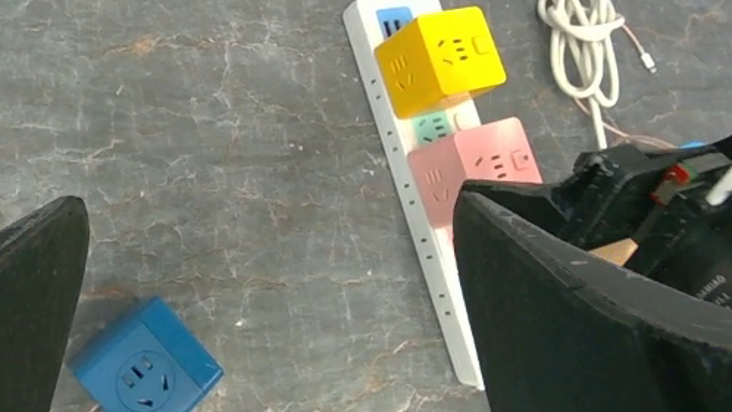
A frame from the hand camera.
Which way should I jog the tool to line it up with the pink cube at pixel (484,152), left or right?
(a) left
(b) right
b

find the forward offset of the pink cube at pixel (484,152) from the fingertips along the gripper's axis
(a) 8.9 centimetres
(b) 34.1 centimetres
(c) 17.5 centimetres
c

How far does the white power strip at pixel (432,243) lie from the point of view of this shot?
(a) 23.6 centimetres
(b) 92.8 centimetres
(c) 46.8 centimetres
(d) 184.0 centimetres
c

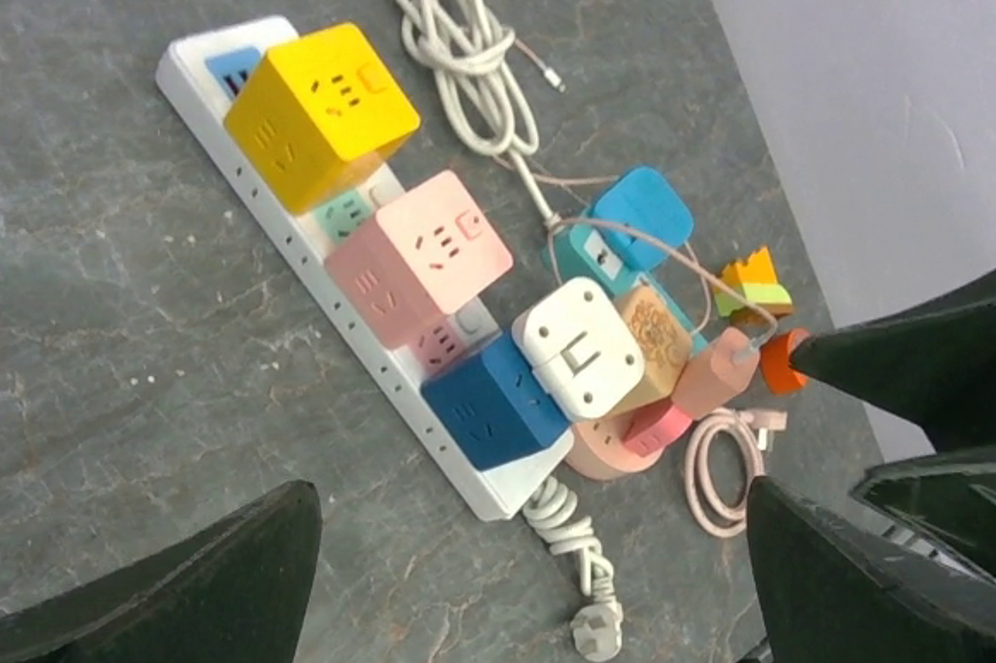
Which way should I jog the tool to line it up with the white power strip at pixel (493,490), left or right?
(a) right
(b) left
b

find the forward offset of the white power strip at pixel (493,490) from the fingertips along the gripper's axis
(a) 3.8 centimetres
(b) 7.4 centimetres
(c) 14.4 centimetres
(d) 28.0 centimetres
c

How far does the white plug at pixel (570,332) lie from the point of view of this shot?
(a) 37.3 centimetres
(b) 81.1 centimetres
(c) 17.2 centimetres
a

